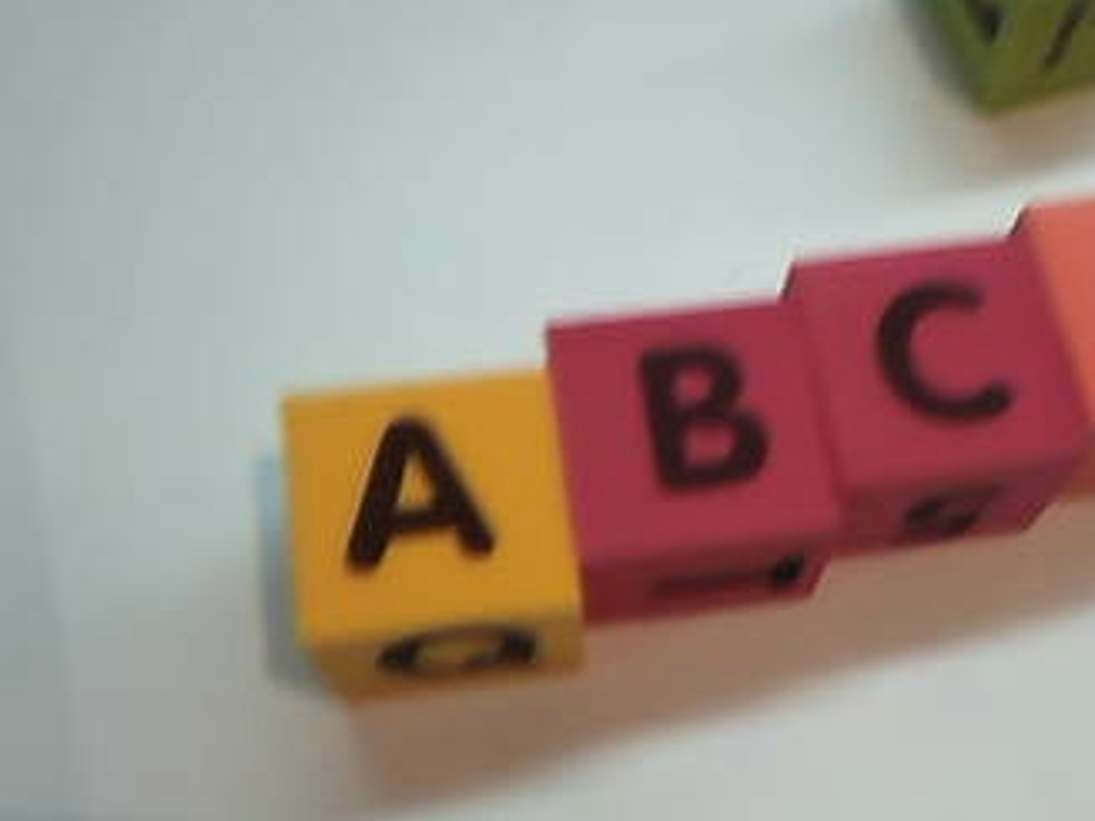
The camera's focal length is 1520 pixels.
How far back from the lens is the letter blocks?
Approximately 28.9 cm.

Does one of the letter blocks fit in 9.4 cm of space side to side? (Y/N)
Y.

